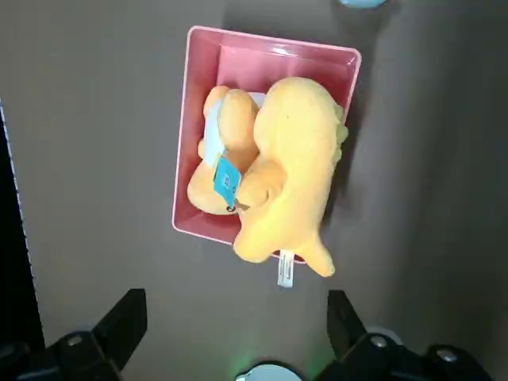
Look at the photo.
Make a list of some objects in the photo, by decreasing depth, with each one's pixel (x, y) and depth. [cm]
pink plastic bin: [214, 56], 51.4 cm
yellow plush toy: [230, 115], 41.7 cm
yellow plush toy: [299, 132], 37.3 cm

